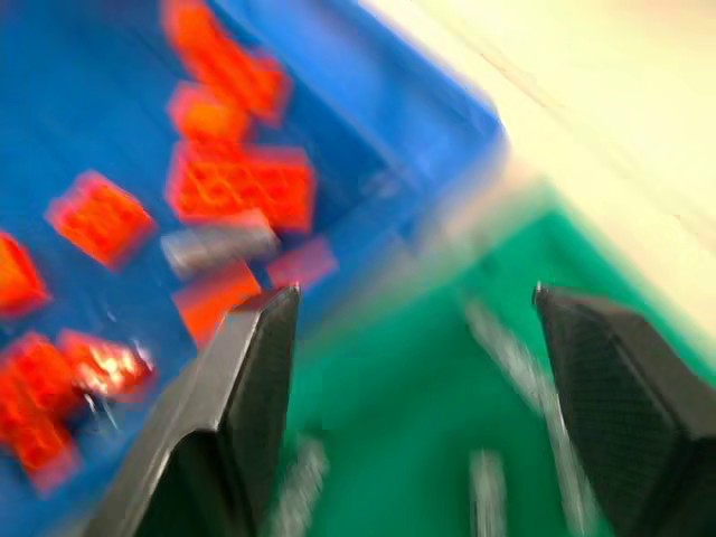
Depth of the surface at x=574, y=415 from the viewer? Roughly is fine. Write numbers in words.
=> Three inches
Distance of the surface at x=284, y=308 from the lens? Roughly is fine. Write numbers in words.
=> Three inches
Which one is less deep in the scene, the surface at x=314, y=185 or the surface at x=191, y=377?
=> The surface at x=191, y=377
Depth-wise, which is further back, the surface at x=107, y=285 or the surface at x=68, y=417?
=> The surface at x=107, y=285
